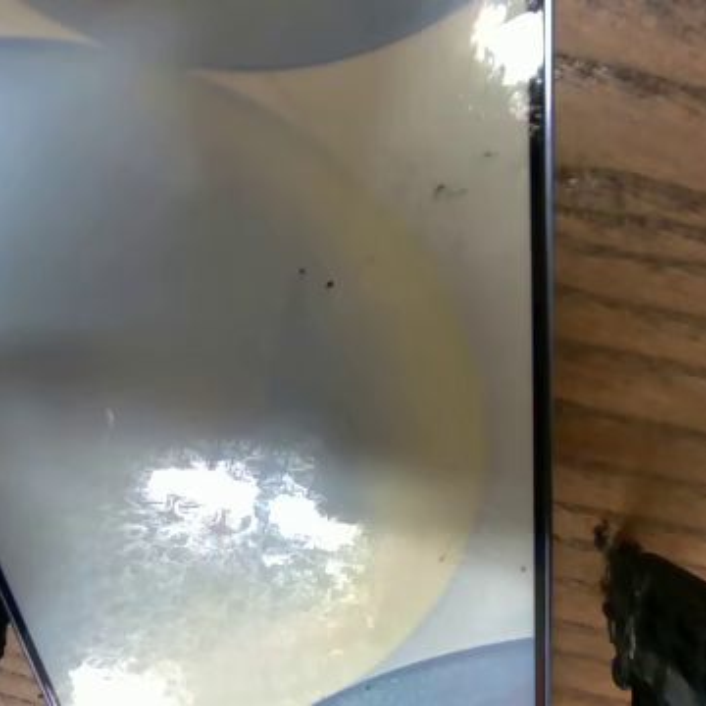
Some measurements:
Say the move that gets the fingers lined up with the phone at column 191, row 202.
Left by 1.3 cm, up by 5.6 cm.

